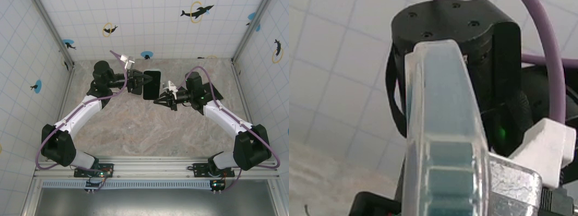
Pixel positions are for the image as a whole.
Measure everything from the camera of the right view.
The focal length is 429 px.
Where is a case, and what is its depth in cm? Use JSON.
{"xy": [444, 174], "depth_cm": 6.3}
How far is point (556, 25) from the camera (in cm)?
70.5
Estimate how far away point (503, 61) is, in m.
0.25
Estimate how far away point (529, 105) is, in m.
0.28
